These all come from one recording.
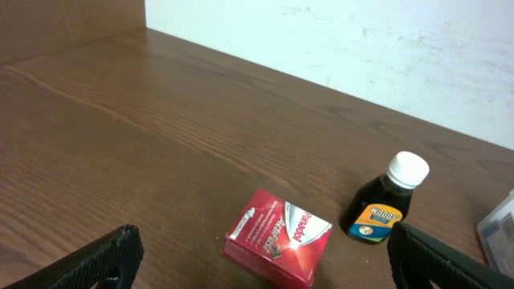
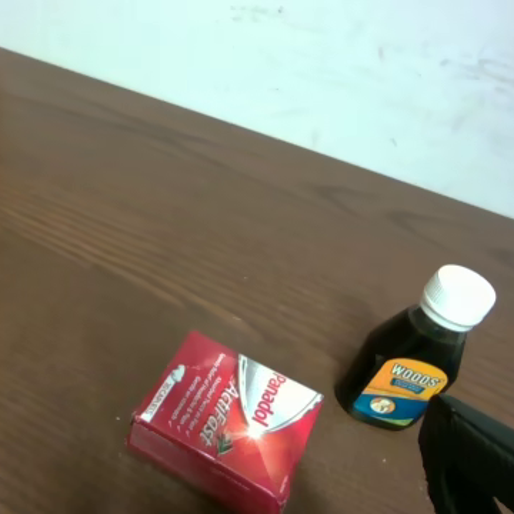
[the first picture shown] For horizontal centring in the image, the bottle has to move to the left.
